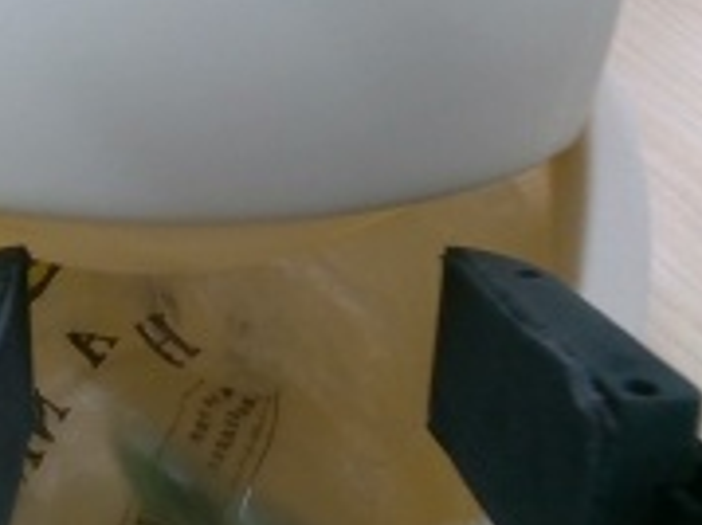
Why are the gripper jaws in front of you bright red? They aren't red; the jaws are dark, close to black.
Ranking the point at (174, 25) and point (496, 378) by distance from the camera, which comes out farther? point (496, 378)
what depth is point (672, 107) at about 37.3 cm
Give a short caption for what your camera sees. Gripper jaws near a white rounded object and printed tan material
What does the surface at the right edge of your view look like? It is a pale surface with a light, wood-like grain.
